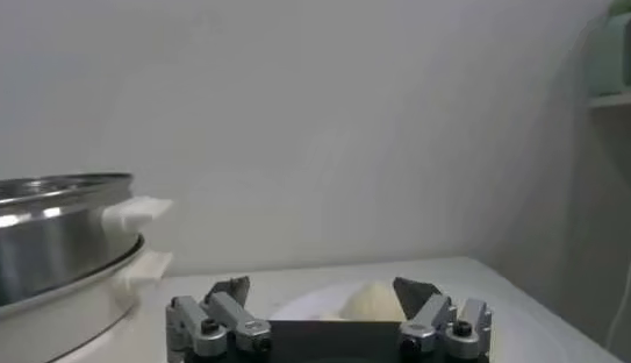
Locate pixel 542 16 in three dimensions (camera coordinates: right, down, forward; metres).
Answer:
(0.401, -0.290, 0.690)

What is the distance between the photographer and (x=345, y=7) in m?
0.66

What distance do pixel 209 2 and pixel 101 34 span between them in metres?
0.19

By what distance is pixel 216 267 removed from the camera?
0.71m

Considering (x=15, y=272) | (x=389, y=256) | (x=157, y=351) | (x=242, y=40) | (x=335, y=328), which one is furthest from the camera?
(x=389, y=256)

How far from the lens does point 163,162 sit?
67.9 centimetres

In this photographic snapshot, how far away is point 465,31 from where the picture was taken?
68.1 centimetres

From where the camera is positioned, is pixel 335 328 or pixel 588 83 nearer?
pixel 335 328

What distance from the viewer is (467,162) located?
0.72 metres

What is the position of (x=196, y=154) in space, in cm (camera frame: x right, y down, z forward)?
(-21.3, -4.9, 67.9)

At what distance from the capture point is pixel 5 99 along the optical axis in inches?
25.81

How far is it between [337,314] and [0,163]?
2.152ft

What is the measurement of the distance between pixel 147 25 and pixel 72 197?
17.94 inches

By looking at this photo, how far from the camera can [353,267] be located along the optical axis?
0.72m

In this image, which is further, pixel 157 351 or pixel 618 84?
pixel 618 84

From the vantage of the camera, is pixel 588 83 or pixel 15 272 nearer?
pixel 15 272

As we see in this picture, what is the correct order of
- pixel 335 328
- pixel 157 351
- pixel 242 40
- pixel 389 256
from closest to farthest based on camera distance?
pixel 335 328, pixel 157 351, pixel 242 40, pixel 389 256

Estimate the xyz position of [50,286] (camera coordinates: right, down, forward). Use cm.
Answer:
(-19.9, 7.9, 27.5)

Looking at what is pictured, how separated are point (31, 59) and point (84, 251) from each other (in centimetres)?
53.2

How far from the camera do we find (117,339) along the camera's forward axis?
1.142 feet

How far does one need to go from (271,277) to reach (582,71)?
0.68 meters

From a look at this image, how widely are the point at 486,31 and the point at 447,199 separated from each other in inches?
11.97

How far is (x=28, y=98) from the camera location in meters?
0.66
